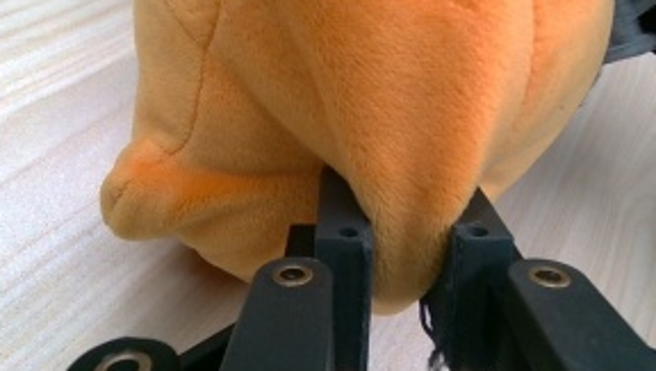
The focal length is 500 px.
Question: What distance is point column 149, row 356 from the camera at (cm)? Number only.
Answer: 6.2

Question: How far away does point column 527, row 69 sit from the point where this was shot (cm)? Number only.
Answer: 7.7

Question: Range to point column 575, row 312 (cm)? Number only.
Answer: 6.2

Question: At what distance from the camera does point column 338, row 306 appear (cm)? Number only.
Answer: 8.0

Question: How far is point column 499, row 155 from where the picture was taken (cm)? Number only.
Answer: 9.2

